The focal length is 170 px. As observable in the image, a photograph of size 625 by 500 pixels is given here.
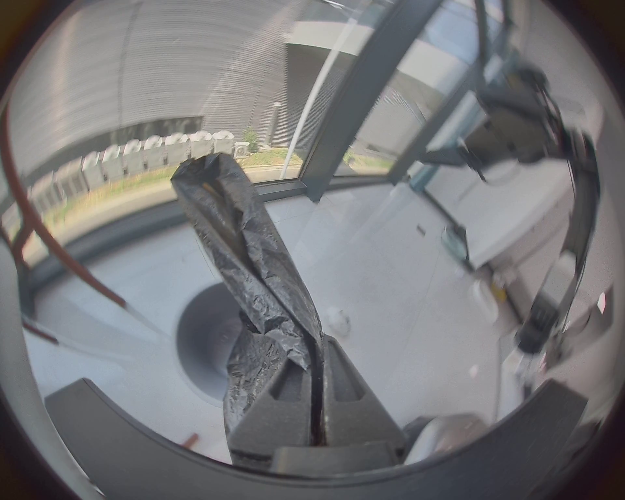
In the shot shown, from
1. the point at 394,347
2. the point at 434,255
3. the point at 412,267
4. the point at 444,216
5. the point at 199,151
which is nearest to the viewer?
the point at 199,151

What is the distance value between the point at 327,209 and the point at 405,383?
0.959 m

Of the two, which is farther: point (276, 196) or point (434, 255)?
point (434, 255)

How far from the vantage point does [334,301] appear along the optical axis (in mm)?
639

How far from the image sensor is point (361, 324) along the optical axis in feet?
2.042

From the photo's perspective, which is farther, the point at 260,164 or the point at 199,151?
the point at 260,164

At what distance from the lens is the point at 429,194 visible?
95.46 inches

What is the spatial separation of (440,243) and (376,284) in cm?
129.6

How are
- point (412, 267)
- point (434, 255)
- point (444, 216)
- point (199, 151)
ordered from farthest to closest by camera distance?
point (444, 216) > point (434, 255) > point (412, 267) > point (199, 151)

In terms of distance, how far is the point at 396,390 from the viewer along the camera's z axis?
491 mm

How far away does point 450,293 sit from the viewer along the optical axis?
3.426 ft

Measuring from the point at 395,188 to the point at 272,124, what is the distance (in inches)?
69.87

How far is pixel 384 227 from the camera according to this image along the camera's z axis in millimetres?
1162

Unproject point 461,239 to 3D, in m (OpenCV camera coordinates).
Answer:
(1.934, -0.141, 1.764)

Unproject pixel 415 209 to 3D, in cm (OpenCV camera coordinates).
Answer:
(120.8, -48.7, 178.2)

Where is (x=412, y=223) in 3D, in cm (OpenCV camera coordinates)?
(95.2, -26.1, 146.2)

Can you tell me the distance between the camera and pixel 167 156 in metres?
0.407

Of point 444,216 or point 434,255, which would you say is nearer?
point 434,255

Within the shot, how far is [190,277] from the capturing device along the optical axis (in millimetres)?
476

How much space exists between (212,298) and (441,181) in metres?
3.201

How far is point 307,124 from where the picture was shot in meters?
0.689

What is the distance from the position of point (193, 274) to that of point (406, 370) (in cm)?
88.9

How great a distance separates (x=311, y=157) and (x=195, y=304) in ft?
2.877
